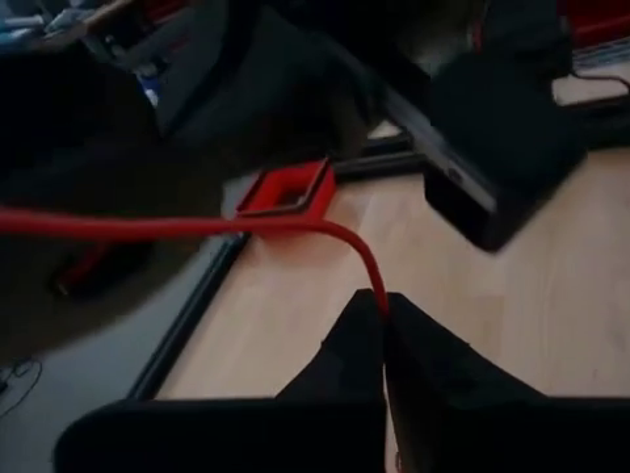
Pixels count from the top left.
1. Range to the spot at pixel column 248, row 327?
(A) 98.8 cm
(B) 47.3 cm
(B)
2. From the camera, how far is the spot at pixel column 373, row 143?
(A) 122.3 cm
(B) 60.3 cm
(B)
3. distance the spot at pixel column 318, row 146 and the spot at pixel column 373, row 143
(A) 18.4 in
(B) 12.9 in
(A)
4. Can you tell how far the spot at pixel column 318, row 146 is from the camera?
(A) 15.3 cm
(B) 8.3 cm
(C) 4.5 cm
(A)
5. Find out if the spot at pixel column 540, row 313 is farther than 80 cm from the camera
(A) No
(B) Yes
(A)
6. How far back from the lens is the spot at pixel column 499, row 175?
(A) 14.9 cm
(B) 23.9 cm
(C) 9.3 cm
(C)
